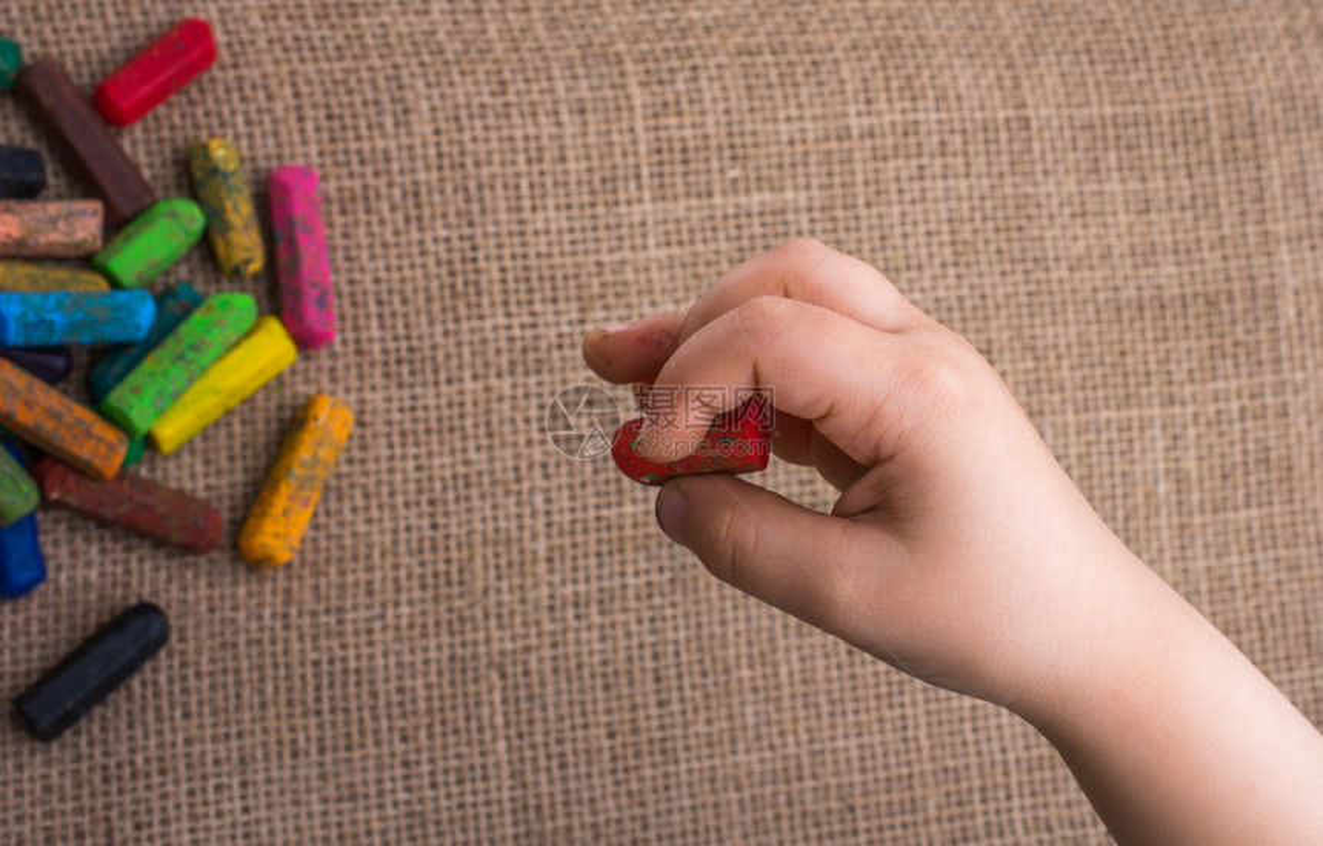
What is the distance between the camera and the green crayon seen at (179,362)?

Maybe 29.6 cm.

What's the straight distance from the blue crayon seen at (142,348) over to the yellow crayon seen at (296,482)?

Looks like 4.5 cm.

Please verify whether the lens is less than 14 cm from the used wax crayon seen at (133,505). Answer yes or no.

No.

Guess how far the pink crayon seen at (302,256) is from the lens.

I'd say 30.5 cm.

